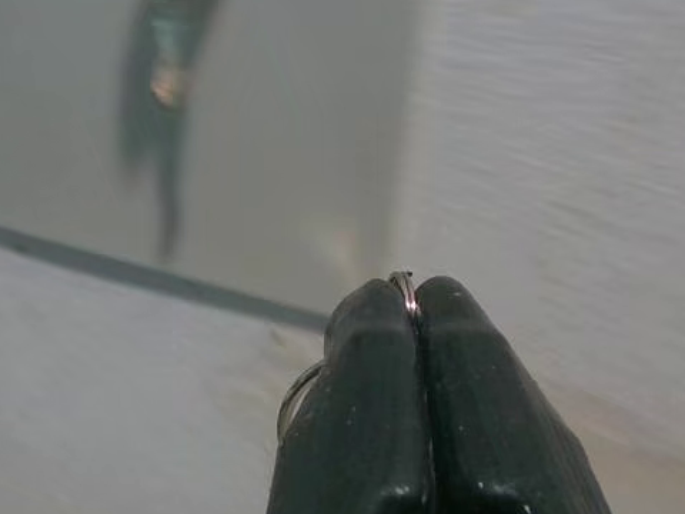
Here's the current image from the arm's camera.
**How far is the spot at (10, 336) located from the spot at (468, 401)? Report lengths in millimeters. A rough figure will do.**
Around 253 mm

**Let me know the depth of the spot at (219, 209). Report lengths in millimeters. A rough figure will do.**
Around 188 mm

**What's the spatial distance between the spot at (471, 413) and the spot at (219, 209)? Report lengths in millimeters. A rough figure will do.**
Around 140 mm

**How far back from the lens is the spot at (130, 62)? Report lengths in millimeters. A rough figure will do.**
Around 180 mm

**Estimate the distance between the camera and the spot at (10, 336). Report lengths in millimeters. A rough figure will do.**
Around 258 mm

